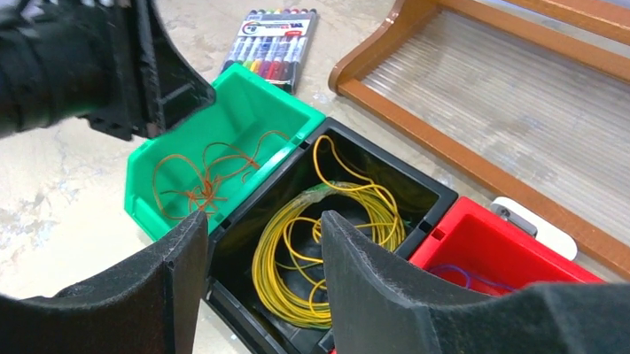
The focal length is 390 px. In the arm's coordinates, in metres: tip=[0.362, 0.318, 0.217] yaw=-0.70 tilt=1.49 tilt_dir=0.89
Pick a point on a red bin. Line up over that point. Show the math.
Red bin: pixel (505, 235)
Going straight down, the gripper lands at: (325, 330)
Gap right in the image ≈ 0.127 m
Gap up in the image ≈ 0.034 m
Image right, in the arm's axes = (cos(yaw), sin(yaw)) = (cos(-0.70), sin(-0.70)) = (0.765, -0.644)
Image up, in the arm's axes = (-sin(yaw), cos(yaw)) = (0.644, 0.765)
Move = gap right · image right + gap up · image up = 0.127 · (0.765, -0.644) + 0.034 · (0.644, 0.765) = (0.119, -0.056) m
New position = tip + move = (0.362, 0.318) + (0.119, -0.056) = (0.481, 0.262) m
Length of the move = √(0.119² + (-0.056)²) = 0.132 m
Already lined up (within 0.02 m)? 0.132 ≥ 0.02, so no
